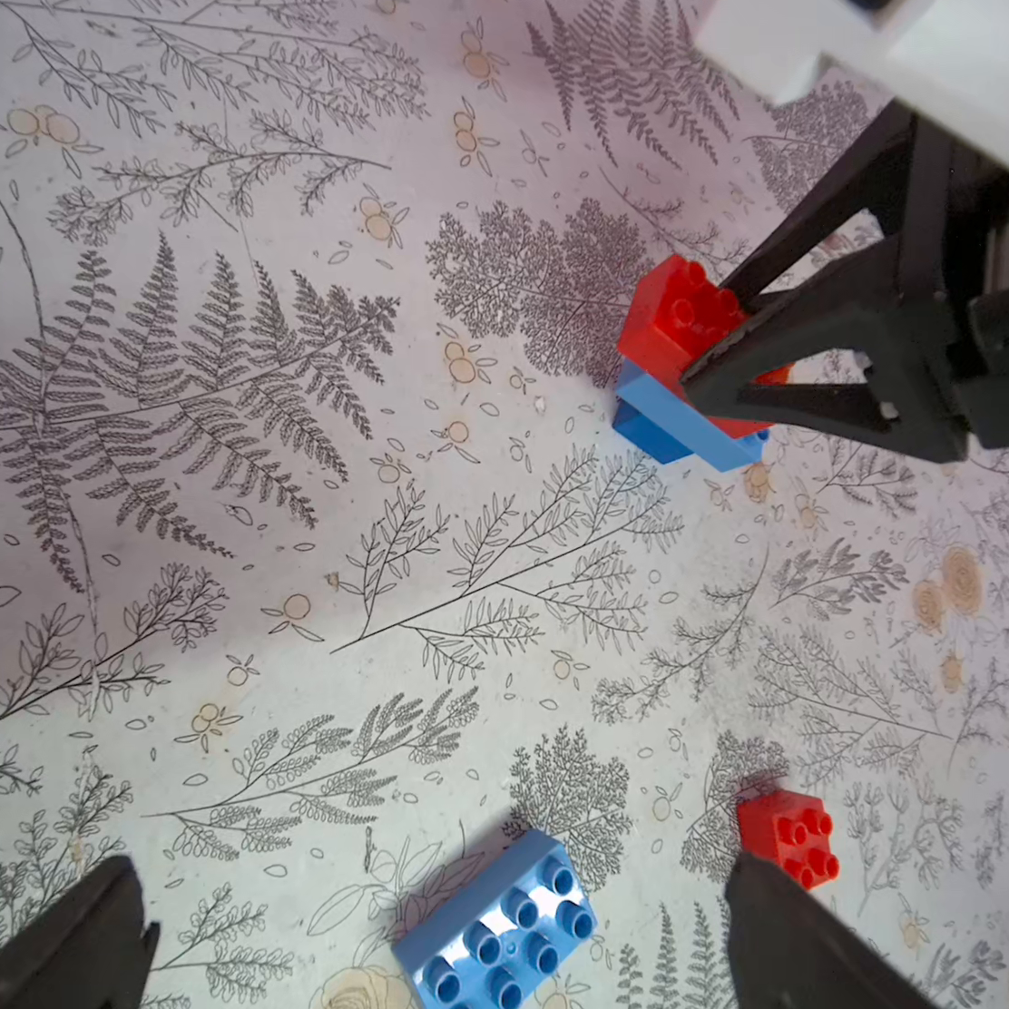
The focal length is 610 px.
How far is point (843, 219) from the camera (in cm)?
18.7
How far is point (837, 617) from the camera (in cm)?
31.5
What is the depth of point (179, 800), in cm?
18.2
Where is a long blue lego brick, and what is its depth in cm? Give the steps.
Pixel: (495, 941)
Opposite edges: (423, 1008), (575, 878)
Size in pixels = √((575 - 423)² + (1008 - 878)²) = 200 px
Real size ≈ 6.1 cm
Distance from the camera = focal length · real size / size in pixels = 610 · 6.1 / 200 = 18.6 cm
